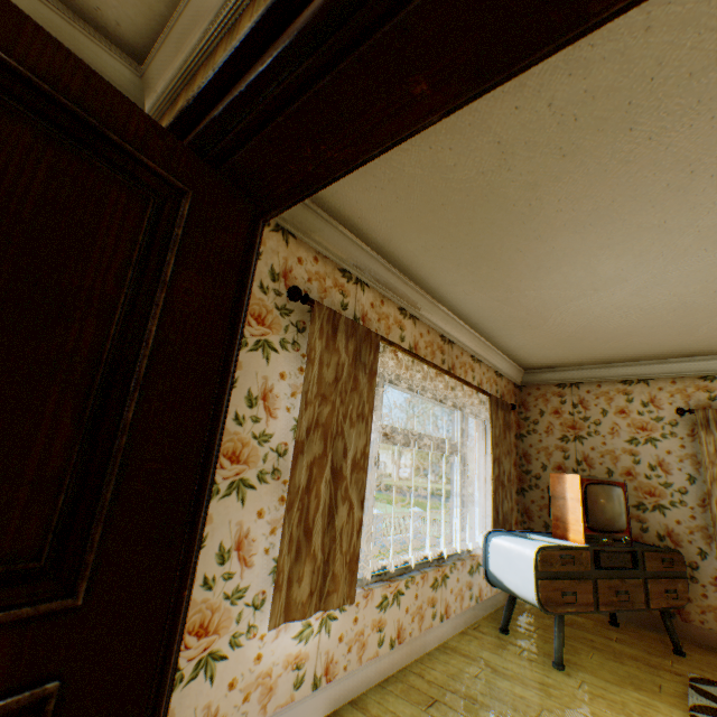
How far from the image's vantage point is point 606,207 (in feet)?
7.41

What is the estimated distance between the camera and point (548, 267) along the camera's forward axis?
116 inches

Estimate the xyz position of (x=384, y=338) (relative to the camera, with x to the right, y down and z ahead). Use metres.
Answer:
(0.22, -0.16, 2.95)

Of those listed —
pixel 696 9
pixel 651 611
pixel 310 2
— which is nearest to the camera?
pixel 310 2

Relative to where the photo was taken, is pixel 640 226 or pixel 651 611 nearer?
pixel 640 226

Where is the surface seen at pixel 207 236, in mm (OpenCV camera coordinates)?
(-401, -323, 954)

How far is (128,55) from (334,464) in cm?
240

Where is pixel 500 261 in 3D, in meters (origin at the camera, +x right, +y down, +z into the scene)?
(1.16, -0.79, 2.94)

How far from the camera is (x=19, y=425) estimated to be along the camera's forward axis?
61 centimetres

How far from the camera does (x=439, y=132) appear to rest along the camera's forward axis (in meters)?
1.87

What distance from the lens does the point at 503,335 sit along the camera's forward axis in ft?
14.7

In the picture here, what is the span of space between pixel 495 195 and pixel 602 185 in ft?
1.91

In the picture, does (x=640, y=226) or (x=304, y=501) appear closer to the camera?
(x=304, y=501)

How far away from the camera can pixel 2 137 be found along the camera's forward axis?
61 cm

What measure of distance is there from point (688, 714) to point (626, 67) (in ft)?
13.6

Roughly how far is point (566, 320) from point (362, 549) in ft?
10.3

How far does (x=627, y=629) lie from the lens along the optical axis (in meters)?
4.07

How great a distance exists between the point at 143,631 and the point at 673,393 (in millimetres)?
5931

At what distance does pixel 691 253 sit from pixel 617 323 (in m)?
1.32

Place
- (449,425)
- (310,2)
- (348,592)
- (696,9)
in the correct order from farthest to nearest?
(449,425) → (348,592) → (696,9) → (310,2)

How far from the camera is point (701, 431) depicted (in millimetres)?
4258

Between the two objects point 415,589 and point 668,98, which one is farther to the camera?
point 415,589

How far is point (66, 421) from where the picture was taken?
0.66 m
